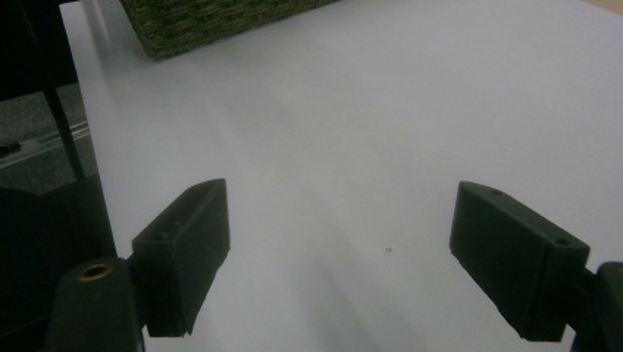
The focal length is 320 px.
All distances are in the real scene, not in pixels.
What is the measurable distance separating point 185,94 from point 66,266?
160 mm

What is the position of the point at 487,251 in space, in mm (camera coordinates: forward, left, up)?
(82, -45, -20)

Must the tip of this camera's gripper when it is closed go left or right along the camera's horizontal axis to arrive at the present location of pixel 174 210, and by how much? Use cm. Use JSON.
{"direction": "left", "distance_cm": 4.3}

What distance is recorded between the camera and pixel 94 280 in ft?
0.198

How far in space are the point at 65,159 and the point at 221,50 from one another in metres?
1.042

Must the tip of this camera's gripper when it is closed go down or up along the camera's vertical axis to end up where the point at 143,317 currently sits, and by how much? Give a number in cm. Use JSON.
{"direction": "down", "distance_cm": 2.3}

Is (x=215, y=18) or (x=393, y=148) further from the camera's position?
(x=215, y=18)

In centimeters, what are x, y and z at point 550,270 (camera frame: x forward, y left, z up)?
(6.5, -4.9, -2.0)

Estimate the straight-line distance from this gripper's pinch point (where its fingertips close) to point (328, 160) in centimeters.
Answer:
11.6

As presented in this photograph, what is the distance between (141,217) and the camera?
0.204 m

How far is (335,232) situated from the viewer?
0.194 m

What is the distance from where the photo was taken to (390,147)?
23.3cm

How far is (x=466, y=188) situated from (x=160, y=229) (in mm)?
80

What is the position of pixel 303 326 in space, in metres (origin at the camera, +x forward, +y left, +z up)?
(0.163, 0.004, -0.077)

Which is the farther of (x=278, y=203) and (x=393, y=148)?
(x=393, y=148)

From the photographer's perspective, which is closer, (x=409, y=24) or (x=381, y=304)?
(x=381, y=304)

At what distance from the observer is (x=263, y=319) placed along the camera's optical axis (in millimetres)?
166

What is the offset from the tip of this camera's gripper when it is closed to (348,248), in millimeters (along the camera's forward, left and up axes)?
(75, -13, -36)

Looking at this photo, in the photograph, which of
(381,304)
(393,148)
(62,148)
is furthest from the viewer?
(62,148)

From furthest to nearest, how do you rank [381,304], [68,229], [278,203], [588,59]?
[588,59] → [68,229] → [278,203] → [381,304]

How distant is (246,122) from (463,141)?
0.541 ft

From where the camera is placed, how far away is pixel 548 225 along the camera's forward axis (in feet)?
0.234

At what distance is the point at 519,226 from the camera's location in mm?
72

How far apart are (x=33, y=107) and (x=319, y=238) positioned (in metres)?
1.494

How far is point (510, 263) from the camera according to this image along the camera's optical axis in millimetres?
74

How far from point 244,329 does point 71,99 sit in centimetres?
143.2

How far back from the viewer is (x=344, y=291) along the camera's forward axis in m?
0.173
